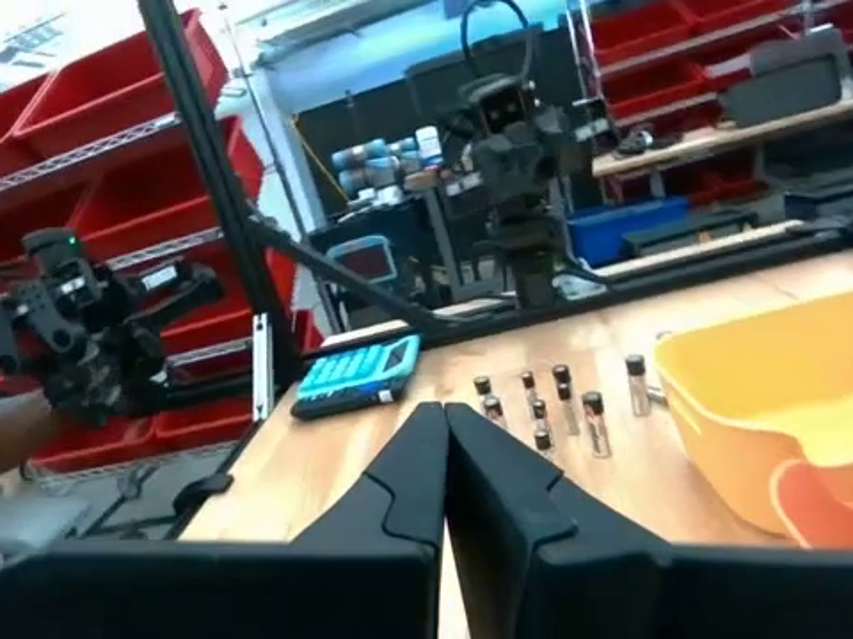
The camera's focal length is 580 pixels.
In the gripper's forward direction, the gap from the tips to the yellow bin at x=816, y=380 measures 10.2 inches.
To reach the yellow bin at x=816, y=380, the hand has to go right.
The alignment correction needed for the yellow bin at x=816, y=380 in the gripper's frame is 11.1 inches right and 4.7 inches down.
